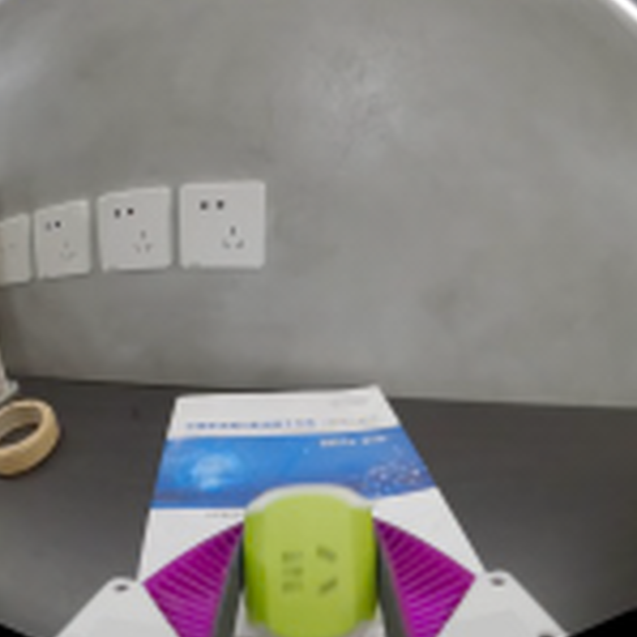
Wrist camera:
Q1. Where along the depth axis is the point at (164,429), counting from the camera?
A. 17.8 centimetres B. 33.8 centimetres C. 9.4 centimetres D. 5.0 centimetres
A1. B.

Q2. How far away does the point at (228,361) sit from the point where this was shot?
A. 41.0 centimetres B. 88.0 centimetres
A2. A.

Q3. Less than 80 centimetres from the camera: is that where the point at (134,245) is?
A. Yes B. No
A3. A.

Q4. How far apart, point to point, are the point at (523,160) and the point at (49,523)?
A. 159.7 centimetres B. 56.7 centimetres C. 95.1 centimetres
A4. B.

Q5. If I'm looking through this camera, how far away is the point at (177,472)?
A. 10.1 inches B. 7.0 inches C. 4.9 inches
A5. A.

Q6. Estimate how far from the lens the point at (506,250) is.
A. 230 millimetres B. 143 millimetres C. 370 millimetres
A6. C.

